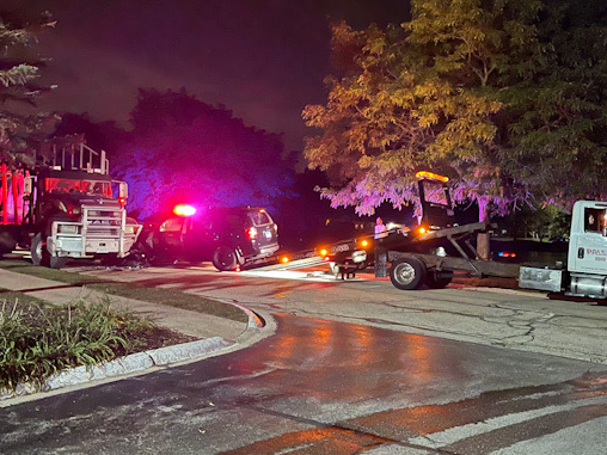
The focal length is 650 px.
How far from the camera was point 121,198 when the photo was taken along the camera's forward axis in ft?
65.2

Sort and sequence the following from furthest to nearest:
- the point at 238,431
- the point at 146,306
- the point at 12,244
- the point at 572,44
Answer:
the point at 12,244, the point at 572,44, the point at 146,306, the point at 238,431

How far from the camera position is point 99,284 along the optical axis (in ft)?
46.5

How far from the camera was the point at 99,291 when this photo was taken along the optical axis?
515 inches

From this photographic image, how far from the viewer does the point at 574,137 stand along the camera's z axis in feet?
51.3

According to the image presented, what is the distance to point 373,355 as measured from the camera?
27.3 feet

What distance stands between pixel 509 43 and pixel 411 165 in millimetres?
4123

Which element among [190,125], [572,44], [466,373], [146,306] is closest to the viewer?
[466,373]

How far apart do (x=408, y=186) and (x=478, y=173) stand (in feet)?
7.81

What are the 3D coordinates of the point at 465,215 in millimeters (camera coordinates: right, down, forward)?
(11529, -853, 45822)

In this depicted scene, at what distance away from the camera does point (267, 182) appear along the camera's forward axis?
36.7m

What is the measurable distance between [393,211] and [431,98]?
3672 centimetres

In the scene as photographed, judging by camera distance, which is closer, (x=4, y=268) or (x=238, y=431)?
(x=238, y=431)

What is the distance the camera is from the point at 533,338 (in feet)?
32.0

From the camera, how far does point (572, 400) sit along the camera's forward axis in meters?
6.27

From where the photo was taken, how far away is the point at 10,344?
707cm

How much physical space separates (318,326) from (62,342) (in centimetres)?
420

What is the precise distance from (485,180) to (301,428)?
46.1 feet

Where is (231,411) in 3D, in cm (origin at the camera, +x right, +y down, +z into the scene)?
(-63, 162, 580)

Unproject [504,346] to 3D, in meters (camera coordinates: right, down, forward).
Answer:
(2.87, 1.70, 9.13)

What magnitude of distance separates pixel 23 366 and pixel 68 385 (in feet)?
1.54

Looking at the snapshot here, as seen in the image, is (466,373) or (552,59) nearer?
(466,373)

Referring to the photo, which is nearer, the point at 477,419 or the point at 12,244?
the point at 477,419
